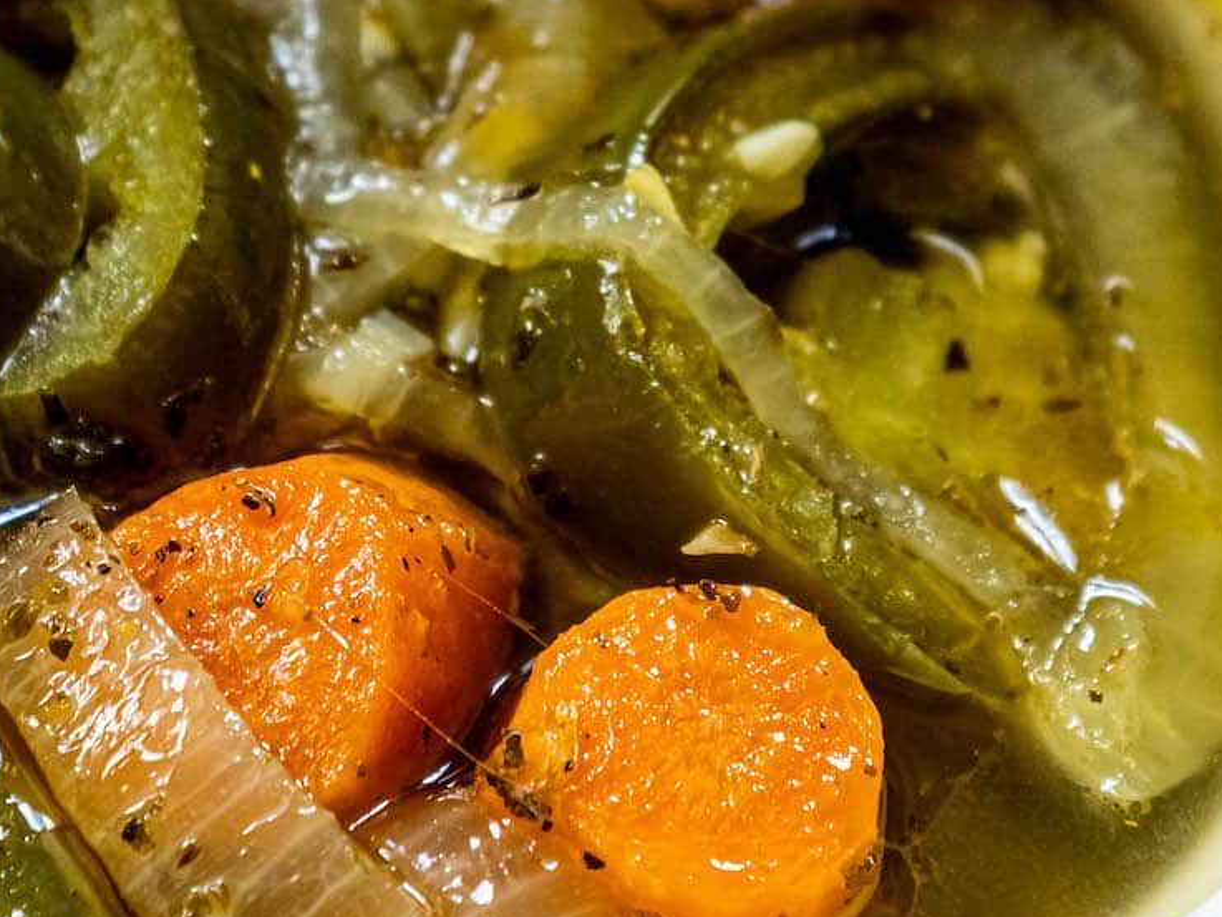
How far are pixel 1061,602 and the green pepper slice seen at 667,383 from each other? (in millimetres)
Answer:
23
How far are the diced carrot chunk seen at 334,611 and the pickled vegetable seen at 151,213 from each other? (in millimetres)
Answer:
23
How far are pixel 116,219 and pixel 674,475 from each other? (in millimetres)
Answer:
30
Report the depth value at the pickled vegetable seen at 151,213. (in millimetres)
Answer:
234
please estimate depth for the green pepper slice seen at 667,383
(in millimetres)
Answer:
228
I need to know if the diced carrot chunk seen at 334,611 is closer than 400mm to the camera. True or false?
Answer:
True.
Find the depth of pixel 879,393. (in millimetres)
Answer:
237
